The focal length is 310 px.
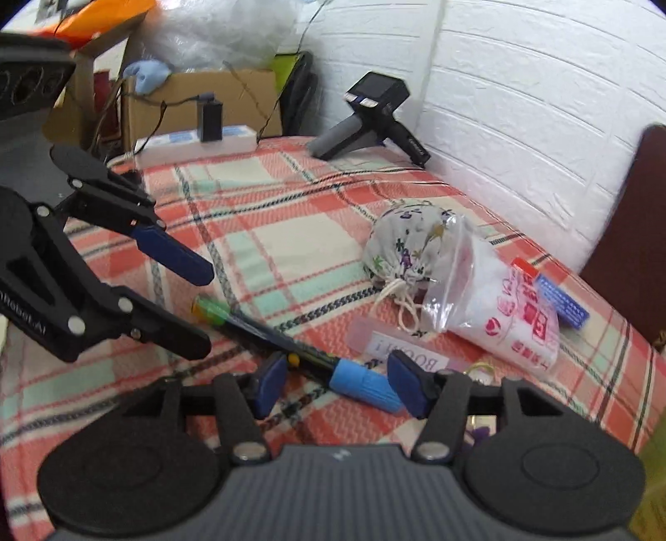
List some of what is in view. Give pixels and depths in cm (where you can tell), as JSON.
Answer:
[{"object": "blue-capped pen", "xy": [291, 354]}, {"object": "plaid bed", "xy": [291, 233], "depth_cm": 26.6}]

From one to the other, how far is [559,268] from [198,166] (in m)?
0.489

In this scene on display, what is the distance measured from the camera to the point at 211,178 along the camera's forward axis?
33.5 cm

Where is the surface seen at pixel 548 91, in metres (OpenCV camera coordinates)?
(0.290, -0.273, 0.290)

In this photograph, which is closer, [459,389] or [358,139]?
[459,389]

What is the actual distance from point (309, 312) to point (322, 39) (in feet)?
2.487

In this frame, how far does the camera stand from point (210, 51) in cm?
47.3

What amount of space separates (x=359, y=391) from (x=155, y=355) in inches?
4.62

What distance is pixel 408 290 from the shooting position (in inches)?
7.63

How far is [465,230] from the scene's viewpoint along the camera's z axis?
21.0 centimetres

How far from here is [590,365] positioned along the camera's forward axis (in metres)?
0.196

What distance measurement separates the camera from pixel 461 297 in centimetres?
17.6

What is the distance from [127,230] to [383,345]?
0.546ft

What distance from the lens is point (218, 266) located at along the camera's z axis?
0.220 m

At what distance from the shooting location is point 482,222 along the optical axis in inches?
14.32

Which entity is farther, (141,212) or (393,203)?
(393,203)

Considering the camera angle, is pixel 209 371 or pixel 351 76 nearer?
pixel 209 371

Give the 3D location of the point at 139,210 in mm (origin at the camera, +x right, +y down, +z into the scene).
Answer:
(-116, -45, 150)
